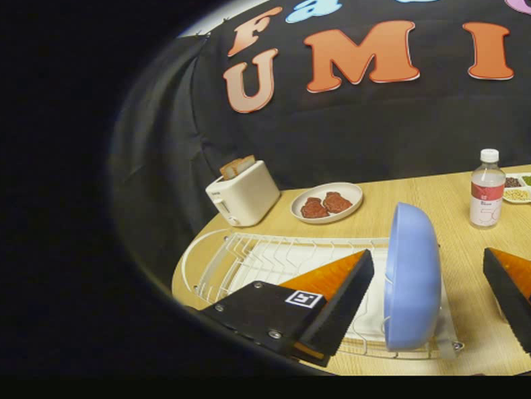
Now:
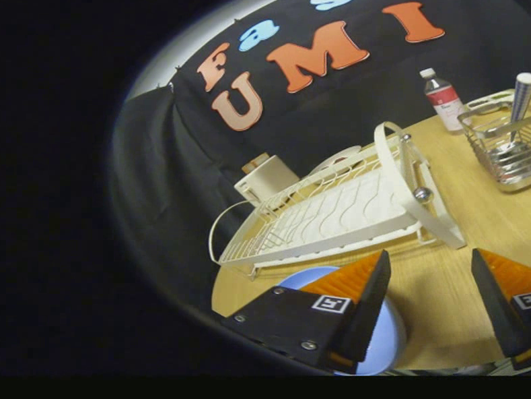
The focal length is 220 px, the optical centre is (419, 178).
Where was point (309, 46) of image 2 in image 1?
[358, 41]
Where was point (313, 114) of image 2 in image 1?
[323, 127]
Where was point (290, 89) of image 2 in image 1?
[310, 87]
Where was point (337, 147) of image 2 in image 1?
[334, 175]
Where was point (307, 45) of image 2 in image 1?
[357, 40]
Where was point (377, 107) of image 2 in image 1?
[396, 141]
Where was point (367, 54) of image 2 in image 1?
[416, 74]
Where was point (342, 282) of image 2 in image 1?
on the gripper
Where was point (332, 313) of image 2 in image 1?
on the gripper
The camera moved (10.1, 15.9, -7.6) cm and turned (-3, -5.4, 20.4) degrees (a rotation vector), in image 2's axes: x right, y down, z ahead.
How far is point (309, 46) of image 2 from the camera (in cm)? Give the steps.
In image 1: (358, 41)
Lens distortion: too large to triangulate
Depth by eye ≈ 56.0 cm
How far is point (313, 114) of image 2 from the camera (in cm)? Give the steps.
In image 1: (323, 127)
Lens distortion: too large to triangulate
Depth by eye ≈ 69.6 cm
